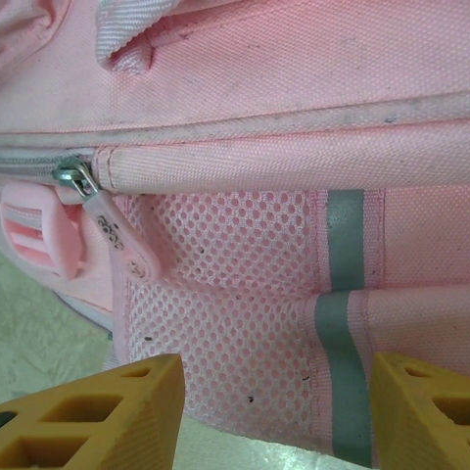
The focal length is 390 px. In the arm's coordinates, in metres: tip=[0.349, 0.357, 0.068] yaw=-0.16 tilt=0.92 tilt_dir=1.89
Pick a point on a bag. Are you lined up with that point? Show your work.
Bag: pixel (356, 59)
Where the gripper would land, going straight down: (298, 370)
Error right in the image ≈ 0.033 m
Error up in the image ≈ 0.060 m
Image right, in the arm's axes = (cos(yaw), sin(yaw)) = (cos(-0.16), sin(-0.16)) = (0.987, -0.159)
Image up, in the arm's axes = (-sin(yaw), cos(yaw)) = (0.159, 0.987)
Move = error right × image right + error up × image up = 0.033 × (0.987, -0.159) + 0.060 × (0.159, 0.987) = (0.042, 0.054) m
New position = tip + move = (0.349, 0.357) + (0.042, 0.054) = (0.391, 0.411) m
Length of the move = √(0.042² + 0.054²) = 0.068 m
Lined up (within 0.02 m)? 0.068 ≥ 0.02, so no
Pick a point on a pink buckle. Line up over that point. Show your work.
Pink buckle: pixel (38, 240)
Where the gripper would land, going straight down: (298, 370)
Error right in the image ≈ -0.088 m
Error up in the image ≈ 0.043 m
Image right, in the arm's axes = (cos(yaw), sin(yaw)) = (cos(-0.16), sin(-0.16)) = (0.987, -0.159)
Image up, in the arm's axes = (-sin(yaw), cos(yaw)) = (0.159, 0.987)
Move = error right × image right + error up × image up = -0.088 × (0.987, -0.159) + 0.043 × (0.159, 0.987) = (-0.080, 0.056) m
New position = tip + move = (0.349, 0.357) + (-0.080, 0.056) = (0.269, 0.413) m
Length of the move = √((-0.080)² + 0.056²) = 0.098 m
Already lined up (within 0.02 m)? 0.098 ≥ 0.02, so no
